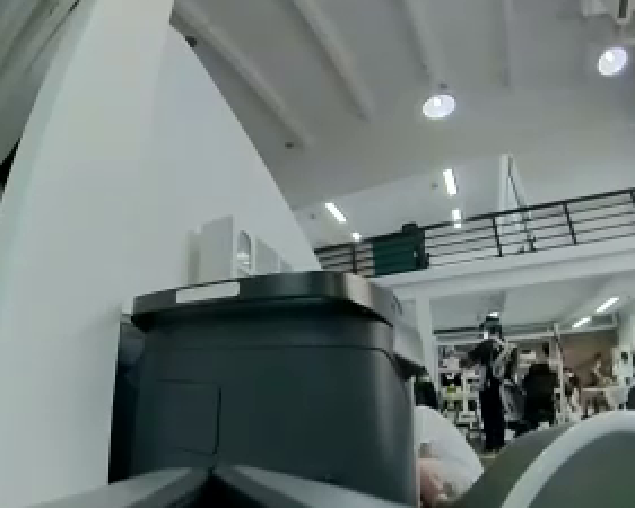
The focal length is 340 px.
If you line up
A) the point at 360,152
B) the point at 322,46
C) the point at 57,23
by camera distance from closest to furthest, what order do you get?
1. the point at 57,23
2. the point at 322,46
3. the point at 360,152

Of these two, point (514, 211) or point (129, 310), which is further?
point (514, 211)

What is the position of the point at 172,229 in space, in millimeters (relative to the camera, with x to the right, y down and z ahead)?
(-844, -165, 1899)

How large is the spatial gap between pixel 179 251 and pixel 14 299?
1.585 meters

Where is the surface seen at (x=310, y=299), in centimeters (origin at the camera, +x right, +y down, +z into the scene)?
(-0.9, 6.6, 50.5)

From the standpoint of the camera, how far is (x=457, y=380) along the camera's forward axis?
5253 mm

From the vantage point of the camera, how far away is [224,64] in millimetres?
5101

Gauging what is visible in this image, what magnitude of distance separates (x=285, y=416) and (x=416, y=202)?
633.8 cm

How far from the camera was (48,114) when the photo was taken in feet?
1.675

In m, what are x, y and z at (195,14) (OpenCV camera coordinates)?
(-1.518, -3.530, 4.264)

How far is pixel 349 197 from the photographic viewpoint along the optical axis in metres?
6.618

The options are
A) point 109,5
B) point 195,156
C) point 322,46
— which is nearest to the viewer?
point 109,5

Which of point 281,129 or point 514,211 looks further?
point 281,129

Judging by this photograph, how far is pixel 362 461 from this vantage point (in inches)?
17.76

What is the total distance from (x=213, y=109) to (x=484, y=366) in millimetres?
3957

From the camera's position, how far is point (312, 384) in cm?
49.3

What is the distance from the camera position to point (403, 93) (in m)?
6.074

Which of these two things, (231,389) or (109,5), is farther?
(109,5)

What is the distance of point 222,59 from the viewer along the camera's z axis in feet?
16.441

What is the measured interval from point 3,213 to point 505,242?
6.352 m

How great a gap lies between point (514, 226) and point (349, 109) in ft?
11.313

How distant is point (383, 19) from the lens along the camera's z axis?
4.753m

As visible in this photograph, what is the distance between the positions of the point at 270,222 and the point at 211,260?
3.824ft
